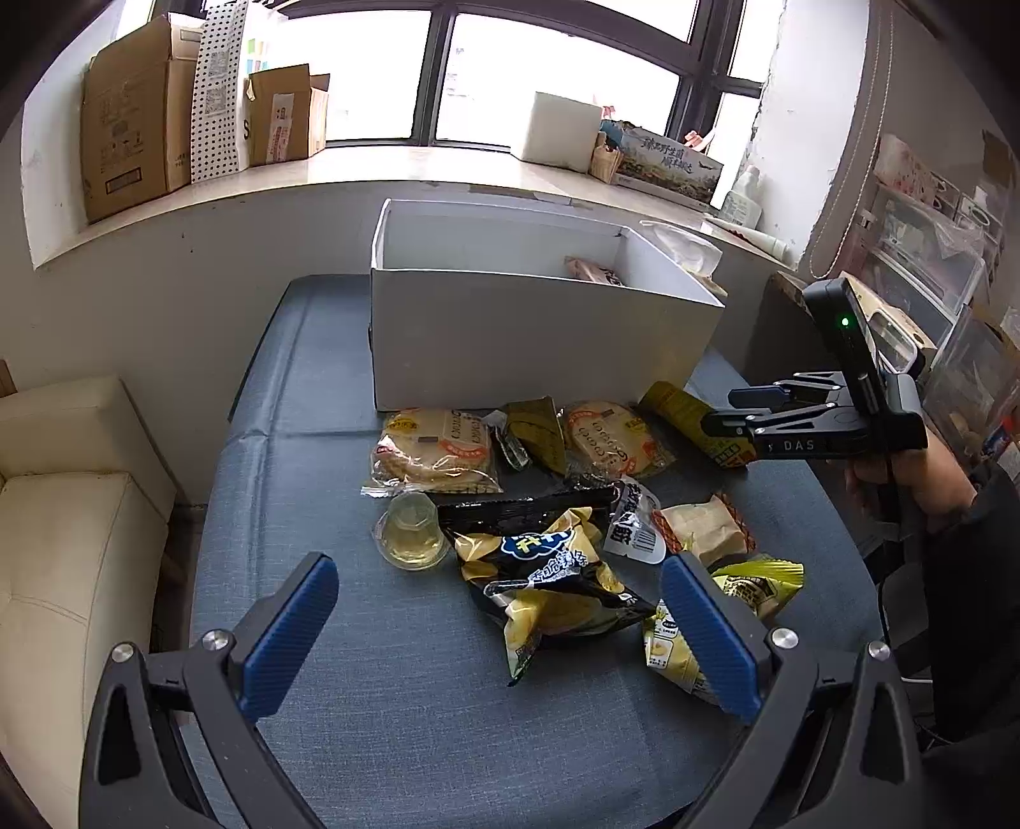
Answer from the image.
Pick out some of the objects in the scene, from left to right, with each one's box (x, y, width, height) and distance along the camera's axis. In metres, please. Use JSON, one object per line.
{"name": "packaged round bread", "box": [362, 409, 140, 87], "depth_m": 0.247}
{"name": "white cardboard box", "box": [370, 200, 354, 211], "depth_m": 0.247}
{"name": "black yellow snack bag", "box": [453, 506, 202, 178], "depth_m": 0.182}
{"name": "olive green snack packet", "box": [503, 396, 64, 80], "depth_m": 0.278}
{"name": "packaged round bread", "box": [563, 401, 110, 79], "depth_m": 0.297}
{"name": "brown snack packet", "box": [564, 256, 59, 30], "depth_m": 0.429}
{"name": "black white packet", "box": [602, 476, 65, 88], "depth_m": 0.241}
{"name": "olive green snack packet", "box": [643, 557, 161, 148], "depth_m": 0.171}
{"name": "brown snack packet", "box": [659, 495, 98, 72], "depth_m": 0.251}
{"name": "clear plastic bottle", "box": [719, 165, 43, 65], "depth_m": 0.655}

